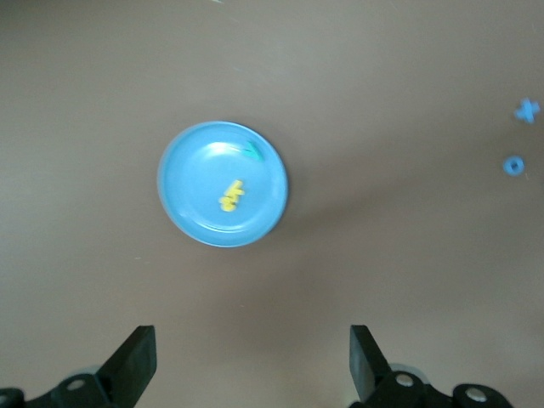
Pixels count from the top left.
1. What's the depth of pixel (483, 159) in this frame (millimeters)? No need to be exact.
494
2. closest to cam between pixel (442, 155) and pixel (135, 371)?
pixel (135, 371)
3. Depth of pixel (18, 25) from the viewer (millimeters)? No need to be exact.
484
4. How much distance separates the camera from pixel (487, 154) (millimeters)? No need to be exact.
491
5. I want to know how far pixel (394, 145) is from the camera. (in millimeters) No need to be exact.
497
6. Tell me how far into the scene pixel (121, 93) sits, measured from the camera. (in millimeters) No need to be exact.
502
